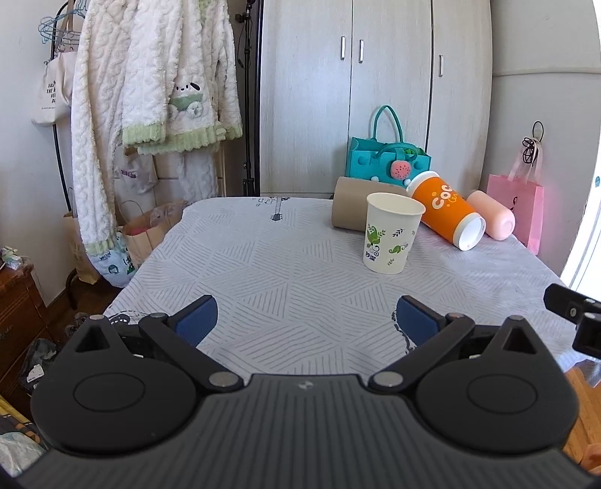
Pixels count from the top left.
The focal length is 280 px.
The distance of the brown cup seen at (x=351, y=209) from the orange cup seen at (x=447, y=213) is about 146 millimeters.
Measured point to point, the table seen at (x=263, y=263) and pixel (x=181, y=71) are 615 millimeters apart.
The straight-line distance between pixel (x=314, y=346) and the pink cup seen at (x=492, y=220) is 377 millimeters.
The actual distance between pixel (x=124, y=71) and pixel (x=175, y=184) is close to 636 millimeters.
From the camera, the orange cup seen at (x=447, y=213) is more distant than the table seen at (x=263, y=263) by 52 millimeters.
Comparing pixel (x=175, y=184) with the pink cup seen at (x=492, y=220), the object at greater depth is pixel (x=175, y=184).
